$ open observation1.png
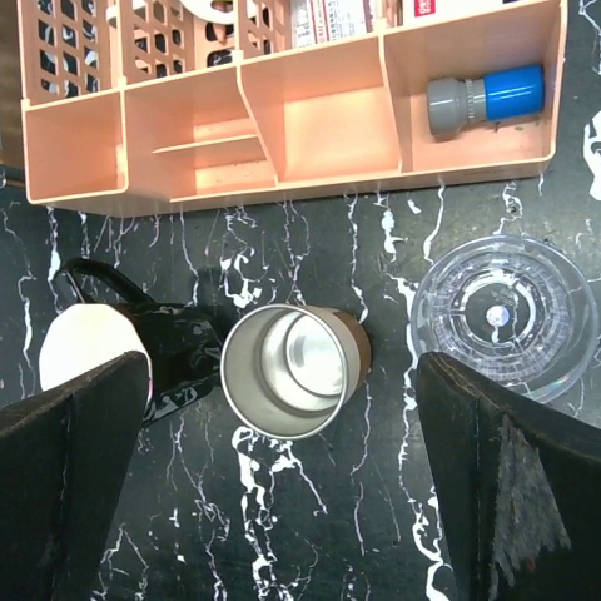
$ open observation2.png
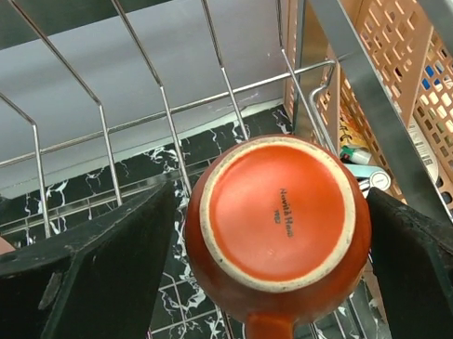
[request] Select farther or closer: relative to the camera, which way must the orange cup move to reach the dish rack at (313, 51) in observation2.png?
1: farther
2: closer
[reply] 1: farther
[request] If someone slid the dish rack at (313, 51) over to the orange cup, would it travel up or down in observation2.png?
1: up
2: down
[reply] 2: down
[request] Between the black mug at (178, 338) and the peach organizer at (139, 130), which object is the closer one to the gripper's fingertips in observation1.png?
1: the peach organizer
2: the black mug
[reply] 2: the black mug
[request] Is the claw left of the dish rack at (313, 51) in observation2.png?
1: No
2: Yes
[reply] 2: Yes
